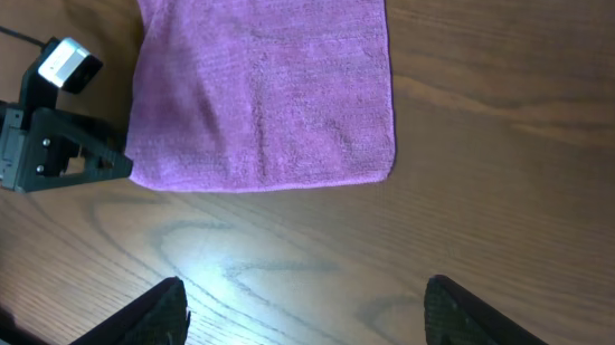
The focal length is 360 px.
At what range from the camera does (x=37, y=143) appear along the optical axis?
0.271 meters

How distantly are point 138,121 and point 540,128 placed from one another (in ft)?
1.358

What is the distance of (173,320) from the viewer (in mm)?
86

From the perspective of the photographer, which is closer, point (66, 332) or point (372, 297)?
point (372, 297)

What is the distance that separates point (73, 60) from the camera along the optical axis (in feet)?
1.013

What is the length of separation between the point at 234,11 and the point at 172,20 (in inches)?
3.02

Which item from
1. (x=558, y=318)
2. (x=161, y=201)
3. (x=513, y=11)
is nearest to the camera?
(x=558, y=318)

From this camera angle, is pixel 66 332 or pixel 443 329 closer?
pixel 443 329

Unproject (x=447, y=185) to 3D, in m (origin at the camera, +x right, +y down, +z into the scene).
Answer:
(0.133, 0.013, 0.345)

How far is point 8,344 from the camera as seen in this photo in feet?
1.297

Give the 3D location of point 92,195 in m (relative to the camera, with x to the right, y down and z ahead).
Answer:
(-0.250, 0.027, 0.415)

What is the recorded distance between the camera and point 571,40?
33.7 centimetres

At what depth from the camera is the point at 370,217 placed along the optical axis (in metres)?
0.355

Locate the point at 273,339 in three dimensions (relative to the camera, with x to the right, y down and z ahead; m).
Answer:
(-0.034, 0.167, 0.360)

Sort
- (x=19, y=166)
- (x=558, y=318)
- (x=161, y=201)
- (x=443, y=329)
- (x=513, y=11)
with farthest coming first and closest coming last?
1. (x=161, y=201)
2. (x=513, y=11)
3. (x=558, y=318)
4. (x=19, y=166)
5. (x=443, y=329)

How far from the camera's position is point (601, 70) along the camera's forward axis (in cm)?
33.0

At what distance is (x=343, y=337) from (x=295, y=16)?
332mm

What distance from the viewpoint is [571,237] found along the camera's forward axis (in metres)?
0.322

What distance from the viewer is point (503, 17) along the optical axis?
35.0 cm

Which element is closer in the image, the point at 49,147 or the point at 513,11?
the point at 49,147

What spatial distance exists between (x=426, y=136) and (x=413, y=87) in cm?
5.1

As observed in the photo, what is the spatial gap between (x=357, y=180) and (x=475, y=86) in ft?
0.474

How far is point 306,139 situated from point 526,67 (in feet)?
0.716
